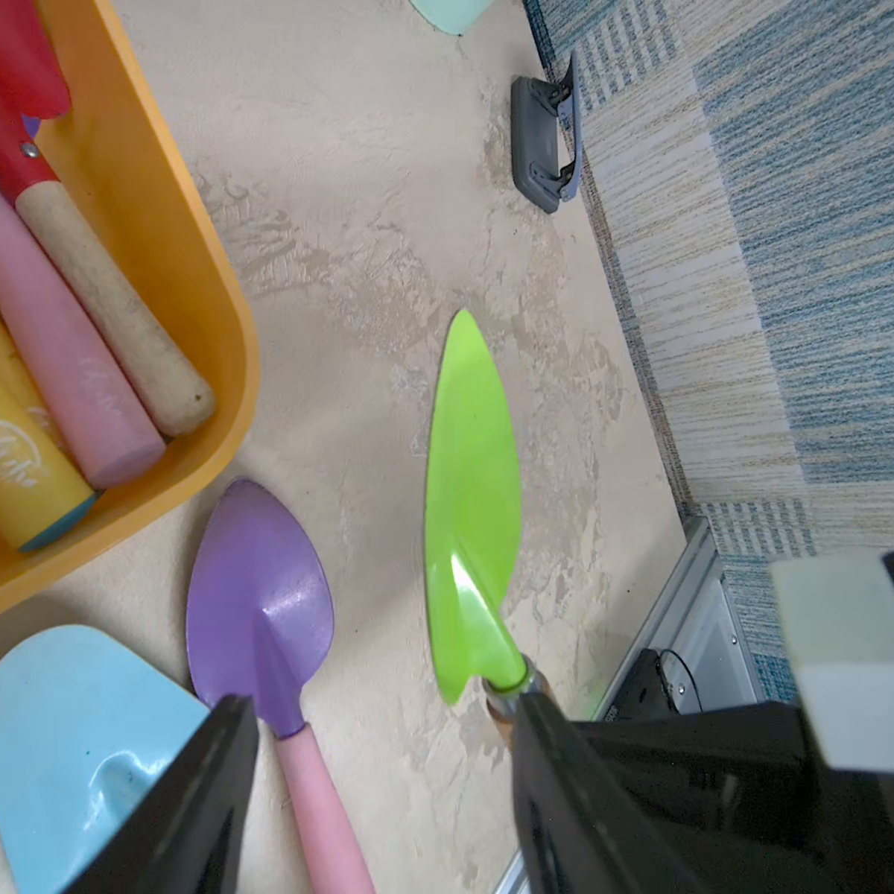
If a laser pointer held at the grey hole punch put its dot on the wooden handle located at (170, 386), in which direction across the image was it shining, right or left?
A) left
B) right
A
Compared with the pink handle located at (115, 442), does the grey hole punch need the focus ring turned more toward infinity?
A) no
B) yes
B
If this picture were rotated 180 degrees, would the wooden handle located at (170, 386) end up to the left or right of the grey hole punch?
A) left
B) right
B
Suppose two copies of the pink handle located at (115, 442) slid sideways at the same speed in opposite directions. Which way, left or right, is the one that exits the photo last going?
A) left
B) right
B
Suppose the photo is turned upside down. Does the wooden handle located at (170, 386) end up nearer the bottom than the grey hole punch?
A) no
B) yes
A
